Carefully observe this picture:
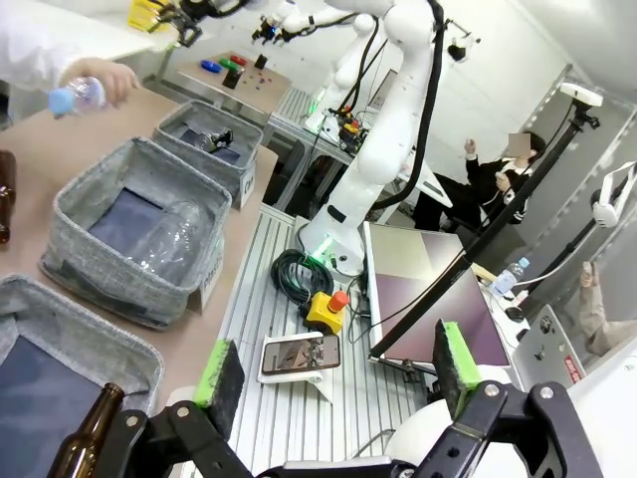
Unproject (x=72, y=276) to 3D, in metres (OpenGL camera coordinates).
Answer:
(-0.308, -0.039, -0.376)

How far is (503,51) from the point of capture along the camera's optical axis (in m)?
2.622

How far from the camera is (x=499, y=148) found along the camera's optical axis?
3191 millimetres

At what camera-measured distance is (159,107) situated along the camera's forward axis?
34.69 inches

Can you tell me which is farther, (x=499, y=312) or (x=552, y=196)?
(x=552, y=196)

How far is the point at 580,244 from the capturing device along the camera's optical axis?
1.128 m

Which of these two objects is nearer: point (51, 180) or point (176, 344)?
point (176, 344)

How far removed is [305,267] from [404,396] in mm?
408

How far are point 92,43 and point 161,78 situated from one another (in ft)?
5.969

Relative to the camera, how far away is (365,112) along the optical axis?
250.9cm

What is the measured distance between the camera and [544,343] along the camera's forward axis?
814 mm

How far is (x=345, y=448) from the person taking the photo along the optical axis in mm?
607

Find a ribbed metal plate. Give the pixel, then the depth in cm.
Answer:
(299, 419), 61.2 cm

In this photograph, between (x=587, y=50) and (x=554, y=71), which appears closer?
(x=587, y=50)

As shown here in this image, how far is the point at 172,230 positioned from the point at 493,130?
131.83 inches

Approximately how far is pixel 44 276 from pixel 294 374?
1.465ft

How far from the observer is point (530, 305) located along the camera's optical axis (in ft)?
7.911

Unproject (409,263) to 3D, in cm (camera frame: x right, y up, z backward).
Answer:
(27.7, -5.7, -107.8)
